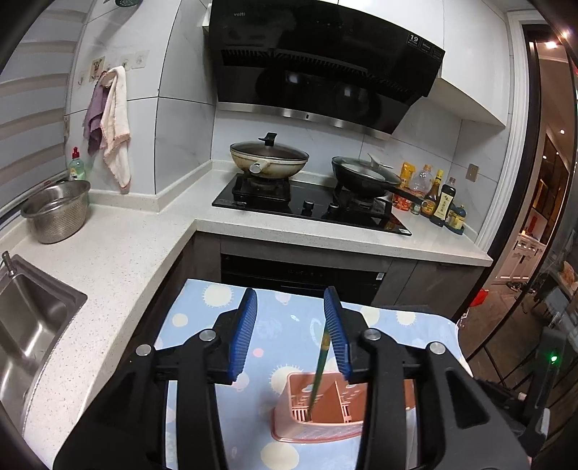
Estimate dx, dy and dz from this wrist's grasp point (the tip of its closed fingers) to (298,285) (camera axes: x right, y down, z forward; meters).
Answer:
(0.032, 0.145, 0.639)

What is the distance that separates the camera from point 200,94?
734mm

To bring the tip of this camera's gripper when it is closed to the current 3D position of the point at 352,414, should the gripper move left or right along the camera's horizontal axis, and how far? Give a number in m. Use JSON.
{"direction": "right", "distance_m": 0.102}

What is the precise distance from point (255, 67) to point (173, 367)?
1025 mm

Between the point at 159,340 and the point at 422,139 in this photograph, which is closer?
the point at 159,340

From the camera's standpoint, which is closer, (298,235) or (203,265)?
(298,235)

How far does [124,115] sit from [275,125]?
74.7 centimetres

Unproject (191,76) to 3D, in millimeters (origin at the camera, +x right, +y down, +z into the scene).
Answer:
(-353, -570, 591)

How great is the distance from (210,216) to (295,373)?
55.3cm

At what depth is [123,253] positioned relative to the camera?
0.417 metres

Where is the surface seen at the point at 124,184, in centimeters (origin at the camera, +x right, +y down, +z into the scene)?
(-51.7, -15.8, 54.3)

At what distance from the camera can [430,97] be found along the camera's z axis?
0.851 metres

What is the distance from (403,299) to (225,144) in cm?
114.2

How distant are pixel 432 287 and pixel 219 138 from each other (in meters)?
1.267

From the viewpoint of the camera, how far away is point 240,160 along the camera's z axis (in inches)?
30.44

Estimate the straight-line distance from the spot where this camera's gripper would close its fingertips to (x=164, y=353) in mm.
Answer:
80

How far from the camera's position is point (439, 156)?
109.7 cm

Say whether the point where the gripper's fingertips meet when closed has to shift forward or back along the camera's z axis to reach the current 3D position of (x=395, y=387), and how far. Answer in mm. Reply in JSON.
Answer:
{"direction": "back", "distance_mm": 81}

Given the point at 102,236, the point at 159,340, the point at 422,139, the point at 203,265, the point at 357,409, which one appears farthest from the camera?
the point at 422,139

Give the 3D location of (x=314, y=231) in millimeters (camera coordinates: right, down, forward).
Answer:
(76, -11, 682)

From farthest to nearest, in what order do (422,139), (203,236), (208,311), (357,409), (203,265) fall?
(422,139) > (203,265) > (203,236) > (208,311) > (357,409)

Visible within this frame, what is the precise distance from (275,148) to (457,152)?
1168 mm

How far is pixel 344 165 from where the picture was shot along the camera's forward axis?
2.824 ft

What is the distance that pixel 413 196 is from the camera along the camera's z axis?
25.52 inches

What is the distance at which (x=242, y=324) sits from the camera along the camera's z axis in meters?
0.089

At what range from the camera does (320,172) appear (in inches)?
45.66

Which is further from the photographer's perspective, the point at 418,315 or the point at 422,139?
the point at 422,139
